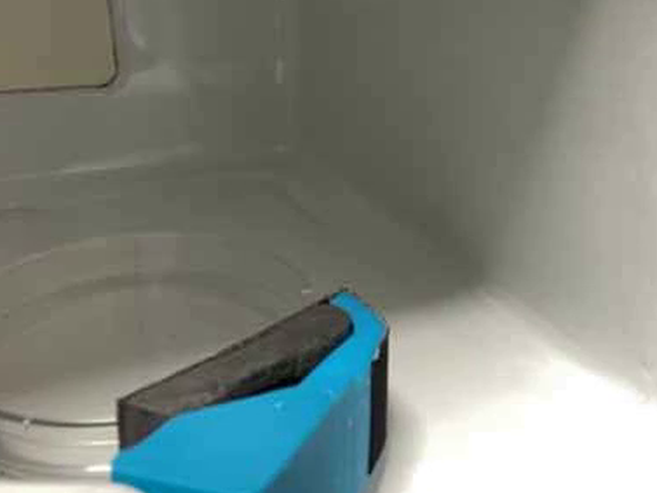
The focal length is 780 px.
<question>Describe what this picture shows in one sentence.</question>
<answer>A blue and black gripper part reaches into a pale, box-like space that looks like the inside of a microwave, with a round glass plate on its floor.</answer>
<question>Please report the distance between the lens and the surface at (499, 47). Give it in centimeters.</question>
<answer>Maybe 22.9 cm.</answer>
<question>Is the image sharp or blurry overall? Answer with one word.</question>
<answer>Blurry</answer>
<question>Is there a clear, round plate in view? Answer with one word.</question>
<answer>Yes</answer>
